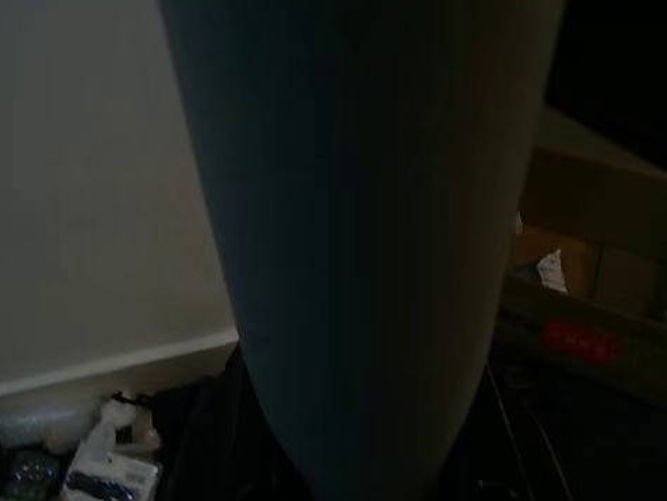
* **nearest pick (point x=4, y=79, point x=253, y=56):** Point x=253, y=56.
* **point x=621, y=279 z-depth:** 95.7 centimetres.
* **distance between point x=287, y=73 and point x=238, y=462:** 4.2 centimetres.
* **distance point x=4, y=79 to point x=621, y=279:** 92.1 centimetres.
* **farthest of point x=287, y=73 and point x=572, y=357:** Point x=572, y=357.
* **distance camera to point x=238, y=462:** 6.3 centimetres.
